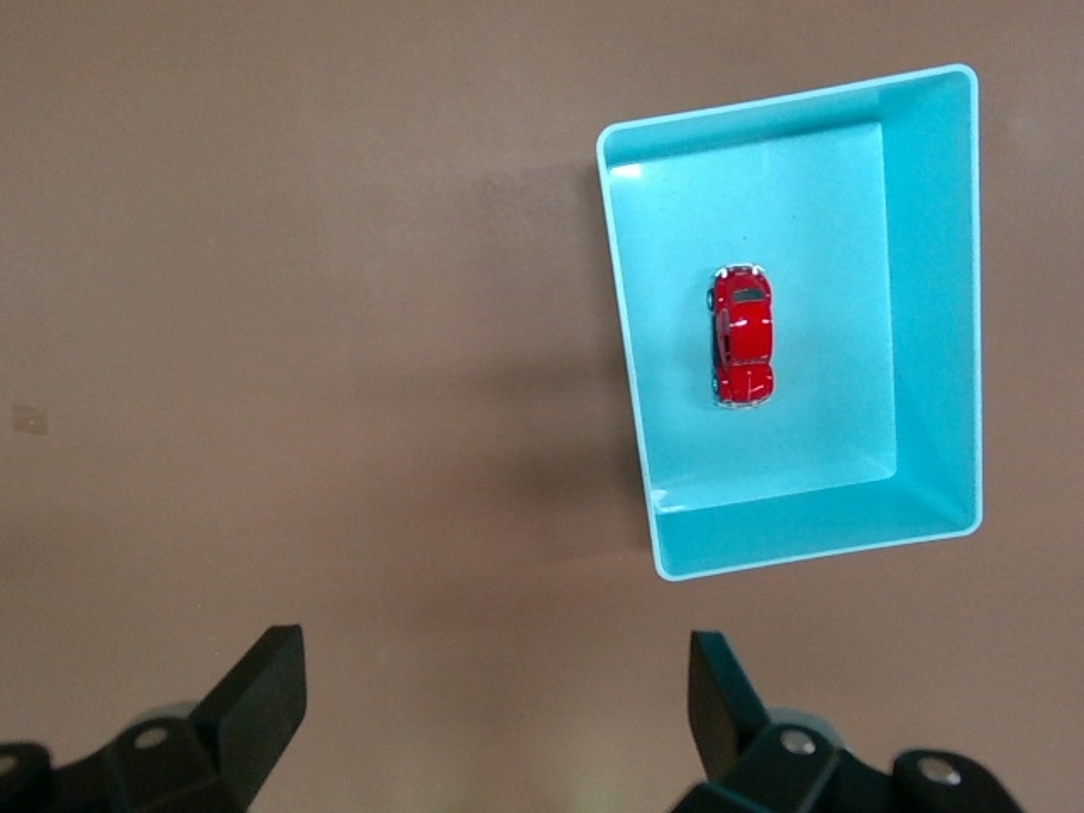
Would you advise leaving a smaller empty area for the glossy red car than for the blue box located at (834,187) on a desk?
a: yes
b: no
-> a
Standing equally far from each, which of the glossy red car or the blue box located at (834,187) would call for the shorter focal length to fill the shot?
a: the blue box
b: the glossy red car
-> a
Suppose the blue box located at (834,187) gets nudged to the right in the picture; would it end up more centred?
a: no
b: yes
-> a
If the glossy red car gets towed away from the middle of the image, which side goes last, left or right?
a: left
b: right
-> a
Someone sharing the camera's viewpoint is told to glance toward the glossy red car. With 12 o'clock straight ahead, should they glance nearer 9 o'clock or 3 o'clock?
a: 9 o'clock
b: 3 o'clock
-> b
